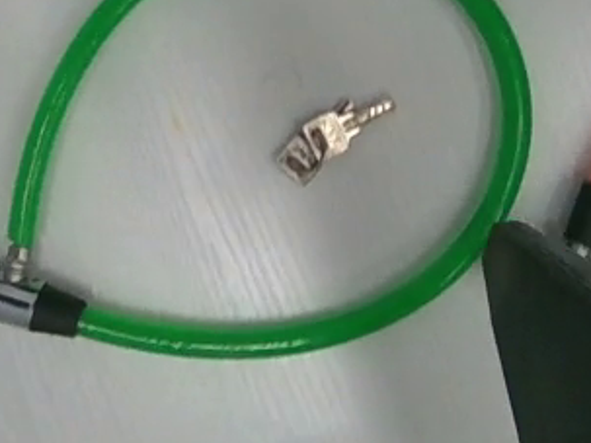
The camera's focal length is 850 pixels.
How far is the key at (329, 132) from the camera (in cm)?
35.8
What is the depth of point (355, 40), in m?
0.358
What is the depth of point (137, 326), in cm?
36.2
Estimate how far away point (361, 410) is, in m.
0.366
